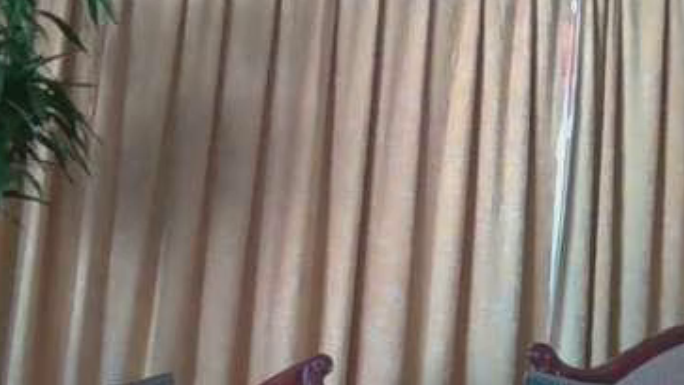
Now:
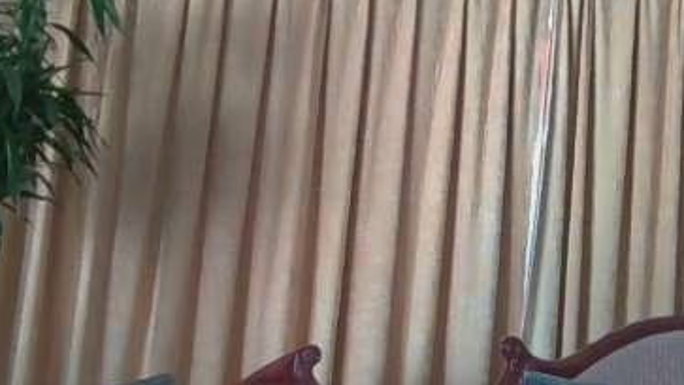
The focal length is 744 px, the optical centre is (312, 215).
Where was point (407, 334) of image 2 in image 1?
[425, 341]
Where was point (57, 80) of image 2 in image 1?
[45, 71]
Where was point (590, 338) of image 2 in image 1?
[623, 344]
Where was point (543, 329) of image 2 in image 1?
[571, 334]
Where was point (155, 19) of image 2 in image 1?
[153, 9]
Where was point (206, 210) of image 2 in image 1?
[209, 210]
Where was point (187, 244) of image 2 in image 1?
[189, 246]
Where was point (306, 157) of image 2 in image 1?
[314, 152]
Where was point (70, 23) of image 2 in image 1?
[64, 14]
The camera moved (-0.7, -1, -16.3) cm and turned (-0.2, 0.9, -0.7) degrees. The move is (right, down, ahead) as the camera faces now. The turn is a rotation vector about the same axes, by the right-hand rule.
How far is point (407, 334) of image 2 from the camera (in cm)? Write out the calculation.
Same point in image 1: (425, 341)
Lens distortion: small
Without the rotation = (425, 341) rotated by (0.2, -0.9, 0.7) degrees = (411, 339)
Parallax in y = 339 − 334 = 5 px, too small to triangulate
Depth ≈ 257.7 cm
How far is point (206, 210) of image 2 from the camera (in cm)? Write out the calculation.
Same point in image 1: (209, 210)
Lens distortion: small
Without the rotation = (209, 210) rotated by (0.2, -0.9, 0.7) degrees = (197, 206)
Parallax in x = 197 − 206 = -9 px, too small to triangulate
Depth ≈ 266.1 cm
